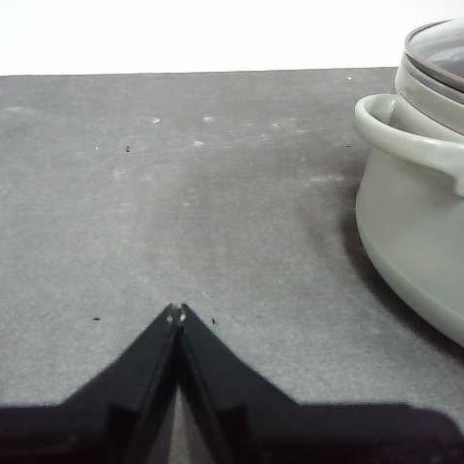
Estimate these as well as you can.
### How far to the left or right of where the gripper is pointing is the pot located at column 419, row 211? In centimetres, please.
12.4 cm right

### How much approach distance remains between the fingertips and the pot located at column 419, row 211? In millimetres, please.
115 mm

